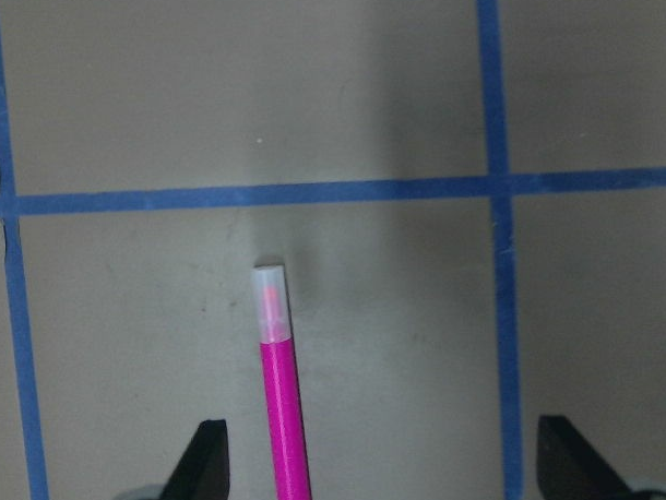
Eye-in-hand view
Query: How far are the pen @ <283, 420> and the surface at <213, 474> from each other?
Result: approximately 11.0 cm
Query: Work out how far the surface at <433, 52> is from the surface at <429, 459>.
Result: approximately 18.9 cm
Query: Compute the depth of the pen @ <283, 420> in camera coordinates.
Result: approximately 23.7 cm
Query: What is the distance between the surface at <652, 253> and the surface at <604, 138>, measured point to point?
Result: approximately 5.7 cm
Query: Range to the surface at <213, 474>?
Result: approximately 13.0 cm
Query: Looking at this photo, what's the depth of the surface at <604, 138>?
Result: approximately 22.5 cm
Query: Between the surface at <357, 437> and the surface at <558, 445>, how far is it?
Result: approximately 12.9 cm
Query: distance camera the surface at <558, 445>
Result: approximately 13.1 cm
